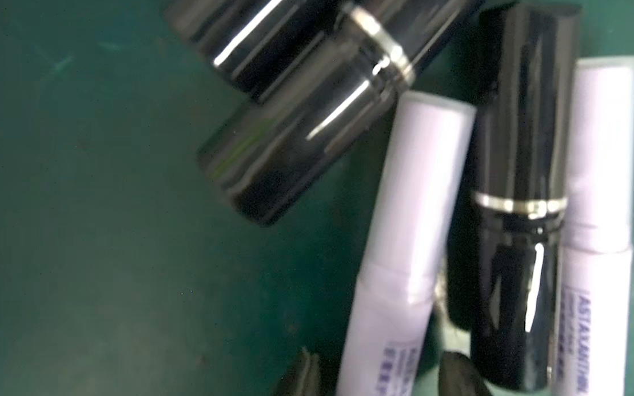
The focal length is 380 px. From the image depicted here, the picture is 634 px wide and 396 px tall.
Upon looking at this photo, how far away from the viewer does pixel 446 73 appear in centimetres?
8.4

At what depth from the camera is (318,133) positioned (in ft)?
0.23

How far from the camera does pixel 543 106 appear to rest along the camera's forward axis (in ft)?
0.23

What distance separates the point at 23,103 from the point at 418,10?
0.08 meters

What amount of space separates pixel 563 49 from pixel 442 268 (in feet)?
0.18

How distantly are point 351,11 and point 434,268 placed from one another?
0.169 feet

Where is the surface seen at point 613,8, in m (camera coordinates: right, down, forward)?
(0.072, -0.043, 0.079)

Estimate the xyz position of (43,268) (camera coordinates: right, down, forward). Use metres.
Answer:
(-0.058, 0.013, 0.096)

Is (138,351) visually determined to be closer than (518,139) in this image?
No

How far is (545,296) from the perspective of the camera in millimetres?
77

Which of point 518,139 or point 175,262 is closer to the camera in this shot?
point 518,139

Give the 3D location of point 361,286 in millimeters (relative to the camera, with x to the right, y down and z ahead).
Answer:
(10, 18, 86)

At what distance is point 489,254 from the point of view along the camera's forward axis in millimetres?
79

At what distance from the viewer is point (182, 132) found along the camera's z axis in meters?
0.09

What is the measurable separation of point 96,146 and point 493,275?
8.8cm

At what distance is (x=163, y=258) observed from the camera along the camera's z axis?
9.5 centimetres

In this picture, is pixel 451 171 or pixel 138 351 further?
pixel 138 351

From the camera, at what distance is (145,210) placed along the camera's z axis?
9.2 cm

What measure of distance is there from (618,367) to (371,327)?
6.1 centimetres

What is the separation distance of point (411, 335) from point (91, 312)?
0.07 meters

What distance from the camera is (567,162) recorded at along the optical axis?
7.7 cm
